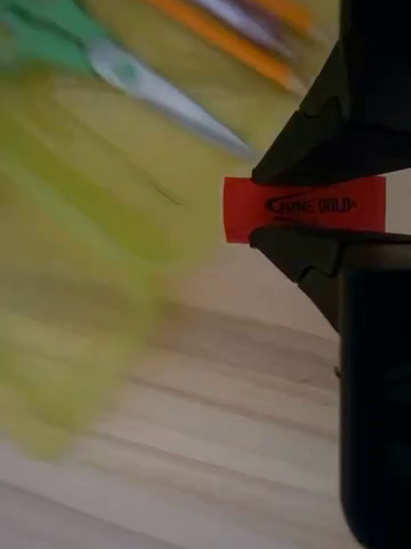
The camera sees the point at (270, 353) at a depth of 195 millimetres.
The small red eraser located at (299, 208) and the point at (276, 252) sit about 24 millimetres from each other.
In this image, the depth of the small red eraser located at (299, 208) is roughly 104 millimetres.
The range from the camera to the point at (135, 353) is 211 millimetres.
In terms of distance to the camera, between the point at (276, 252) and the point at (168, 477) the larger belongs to the point at (168, 477).
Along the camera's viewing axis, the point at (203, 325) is 200 millimetres out.
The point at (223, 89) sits 173 millimetres from the camera.
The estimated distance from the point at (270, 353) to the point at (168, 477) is 98 millimetres.
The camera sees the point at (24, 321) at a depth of 225 millimetres.
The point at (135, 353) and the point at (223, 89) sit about 147 millimetres from each other.
